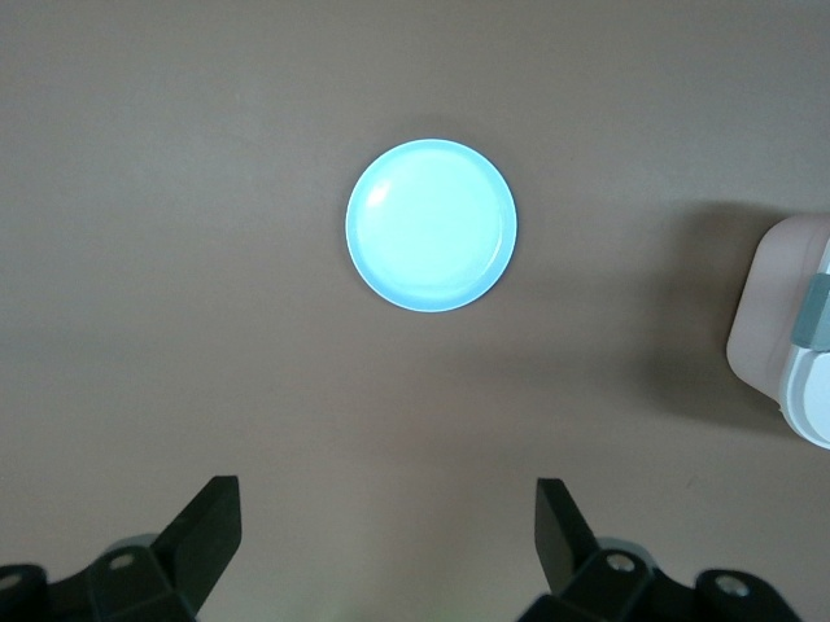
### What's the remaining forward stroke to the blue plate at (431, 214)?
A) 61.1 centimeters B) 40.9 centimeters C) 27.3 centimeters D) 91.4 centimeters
B) 40.9 centimeters

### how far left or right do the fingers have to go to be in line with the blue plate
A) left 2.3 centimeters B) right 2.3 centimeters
B) right 2.3 centimeters

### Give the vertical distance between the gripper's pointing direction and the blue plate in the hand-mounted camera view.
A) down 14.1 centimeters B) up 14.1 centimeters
B) up 14.1 centimeters

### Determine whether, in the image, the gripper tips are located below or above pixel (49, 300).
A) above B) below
B) below

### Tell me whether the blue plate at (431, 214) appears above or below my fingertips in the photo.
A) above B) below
A) above

